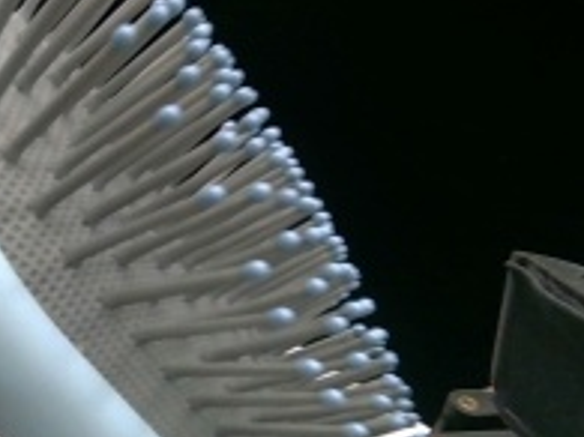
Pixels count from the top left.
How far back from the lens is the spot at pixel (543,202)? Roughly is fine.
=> 114 cm
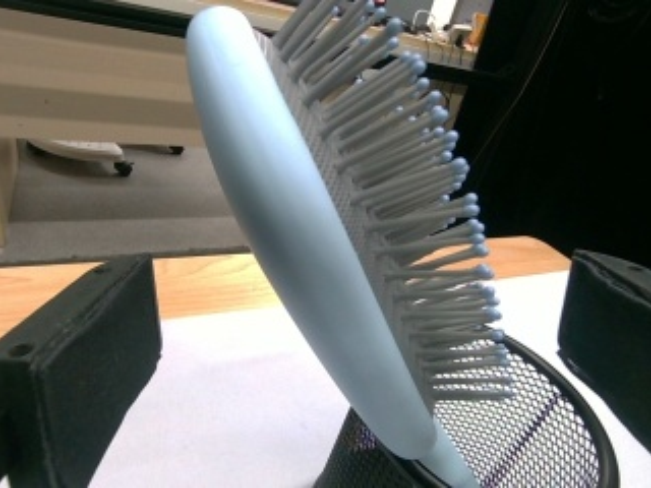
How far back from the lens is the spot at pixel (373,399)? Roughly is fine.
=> 9 cm
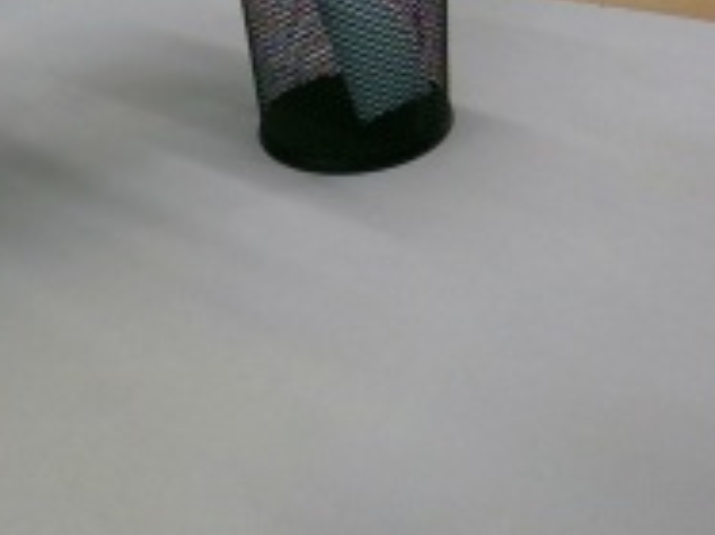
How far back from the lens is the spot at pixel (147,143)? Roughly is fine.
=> 36 cm
